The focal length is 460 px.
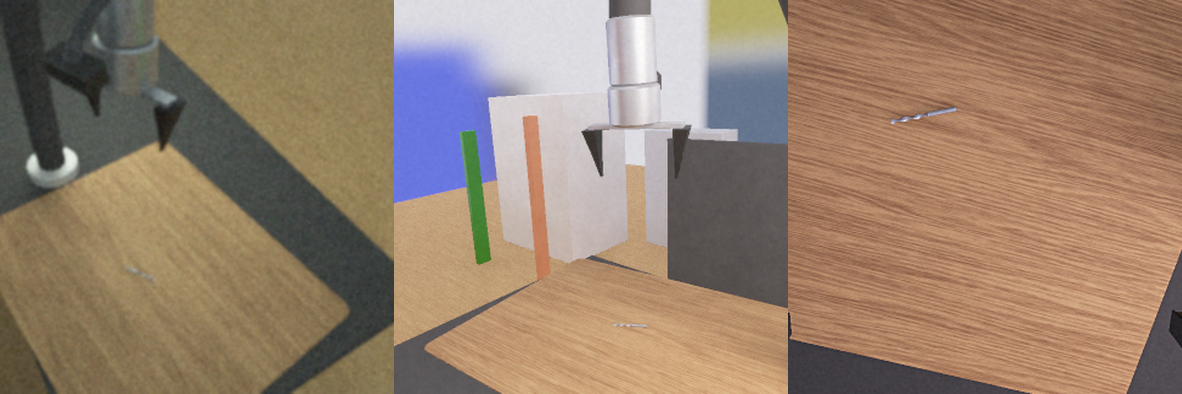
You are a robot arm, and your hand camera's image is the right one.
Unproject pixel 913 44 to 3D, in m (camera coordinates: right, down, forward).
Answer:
(-0.055, -0.117, 0.340)

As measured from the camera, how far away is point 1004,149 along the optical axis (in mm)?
369

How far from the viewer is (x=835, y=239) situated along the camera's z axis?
377 mm

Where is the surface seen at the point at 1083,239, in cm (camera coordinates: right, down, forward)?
(8.3, 3.6, 39.6)

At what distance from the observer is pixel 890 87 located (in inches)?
13.66

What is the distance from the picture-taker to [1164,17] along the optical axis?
1.152 ft

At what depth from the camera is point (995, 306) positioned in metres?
0.406

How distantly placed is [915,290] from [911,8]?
9.10 inches

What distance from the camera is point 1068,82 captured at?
0.358 meters

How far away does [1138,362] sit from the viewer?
0.435 metres

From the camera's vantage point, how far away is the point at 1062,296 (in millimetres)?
409

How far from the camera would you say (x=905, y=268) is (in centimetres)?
38.9

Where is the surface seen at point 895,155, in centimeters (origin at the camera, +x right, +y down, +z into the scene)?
(-7.2, -3.4, 36.2)
